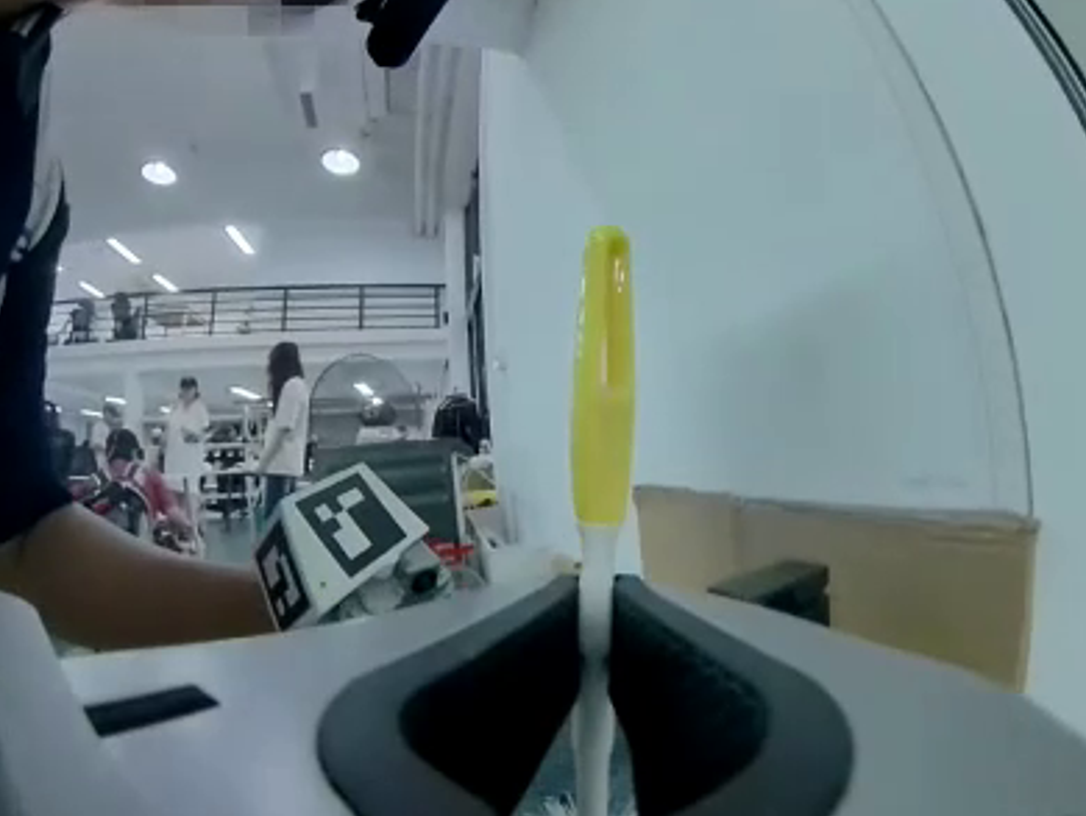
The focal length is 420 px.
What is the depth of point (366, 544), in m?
0.222
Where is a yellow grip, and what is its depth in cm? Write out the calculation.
Pixel: (602, 316)
Endpoints: (602, 229), (602, 524)
Apparent size = 524 − 229 = 295 px
Actual size ≈ 8.3 cm
Distance = focal length × actual size ÷ apparent size = 420 × 8.3 ÷ 295 = 11.8 cm
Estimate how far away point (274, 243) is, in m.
4.804
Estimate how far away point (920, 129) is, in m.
0.307
